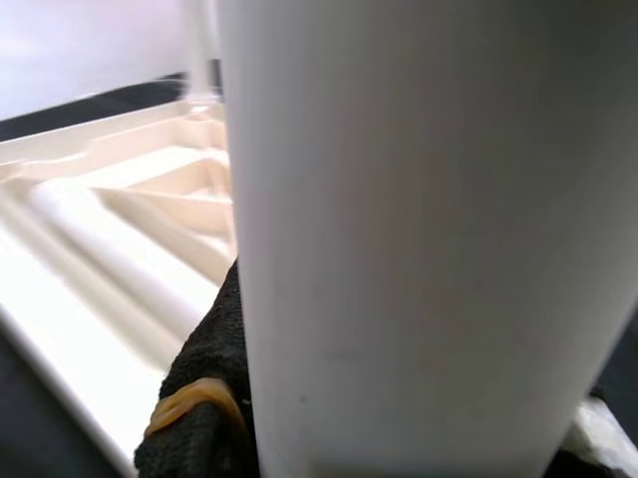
The surface at <316, 210> — depth, in cm? Roughly is fine. Say it as you would aloud.
Answer: Five centimetres
Quick one: depth of the surface at <364, 331>, in cm? Roughly is fine. Say it as you would aloud.
Answer: Six centimetres
Next: depth of the surface at <318, 413> minus depth of the surface at <579, 43>. [cm] Roughly is fine. Say it as you would aloud.
Answer: Two centimetres
Estimate the real-world distance between the surface at <398, 387> and the surface at <316, 210>. [cm] Roughly is fine. Say it as you would aloud.
Answer: Three centimetres
